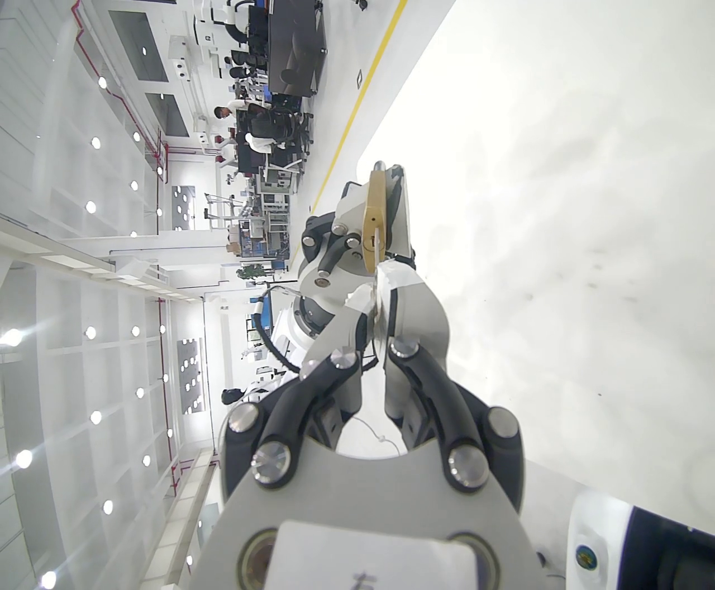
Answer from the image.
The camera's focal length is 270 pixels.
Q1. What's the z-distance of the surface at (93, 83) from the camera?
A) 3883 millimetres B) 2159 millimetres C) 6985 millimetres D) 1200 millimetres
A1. A

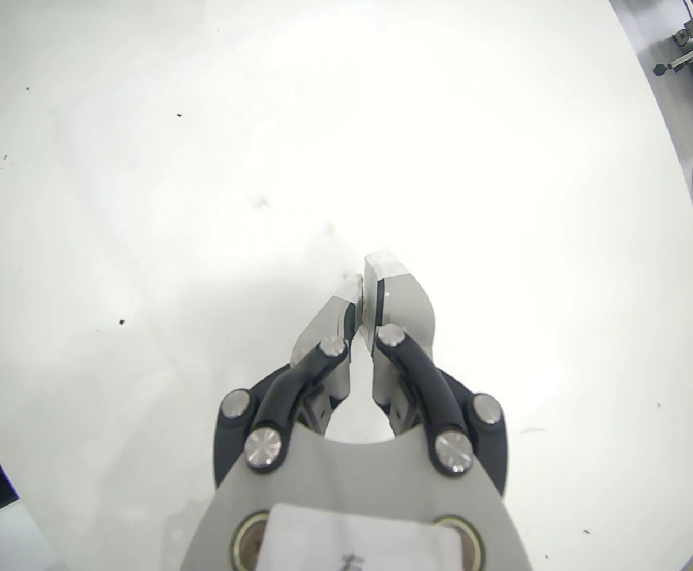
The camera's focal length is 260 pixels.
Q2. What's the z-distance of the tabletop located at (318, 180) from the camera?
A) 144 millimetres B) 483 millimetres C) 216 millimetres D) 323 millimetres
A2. A

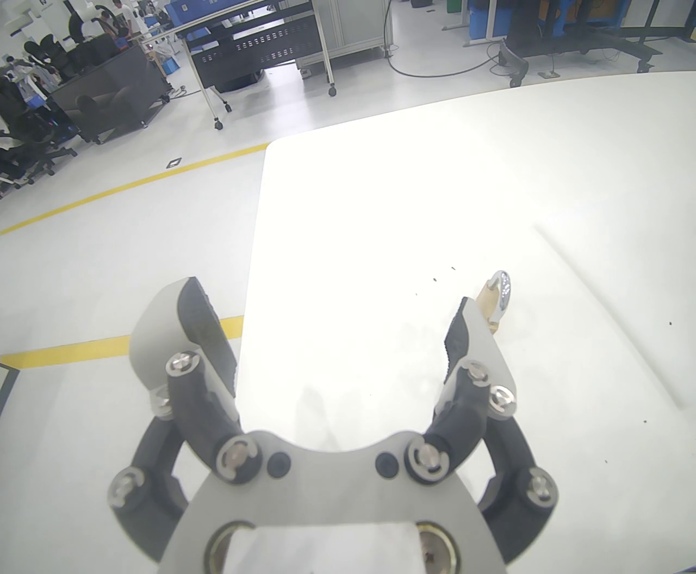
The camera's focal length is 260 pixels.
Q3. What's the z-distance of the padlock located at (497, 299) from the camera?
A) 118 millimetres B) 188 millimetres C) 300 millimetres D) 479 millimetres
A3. B

